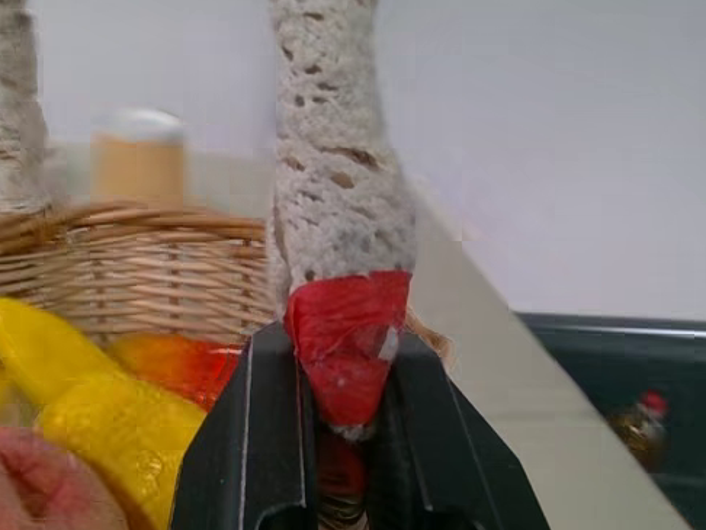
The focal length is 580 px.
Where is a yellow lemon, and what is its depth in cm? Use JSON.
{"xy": [45, 355], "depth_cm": 20.9}
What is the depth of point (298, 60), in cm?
7.1
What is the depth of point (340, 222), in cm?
6.6
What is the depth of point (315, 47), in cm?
7.0
